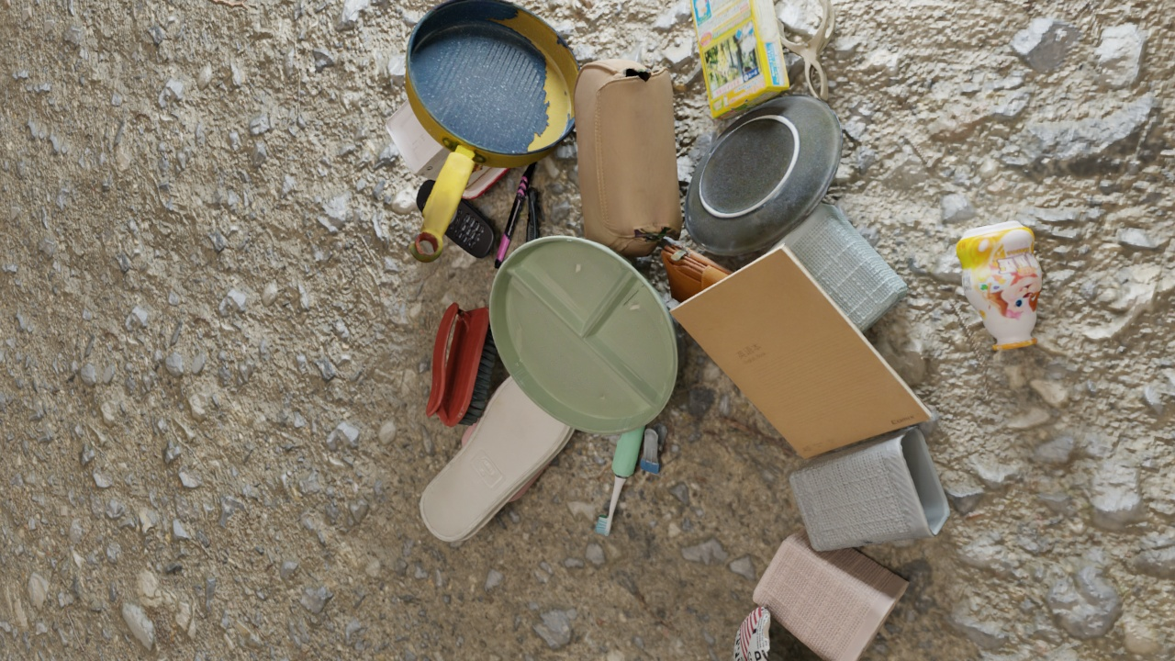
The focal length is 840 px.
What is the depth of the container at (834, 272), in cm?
79.6
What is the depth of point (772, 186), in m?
0.800
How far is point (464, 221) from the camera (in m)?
1.036
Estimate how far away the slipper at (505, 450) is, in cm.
101.6
